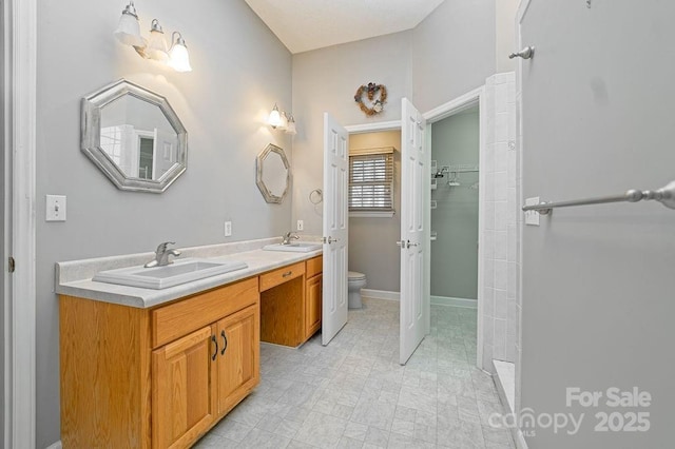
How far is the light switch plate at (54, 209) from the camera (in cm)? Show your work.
Endpoints: (56, 194), (56, 221)
Actual size ≈ 12.5 cm
Size in pixels = 221 - 194 = 27 px
Focal length ≈ 280 px
Distance = focal length · actual size / size in pixels = 280 · 12.5 / 27 = 129.6 cm
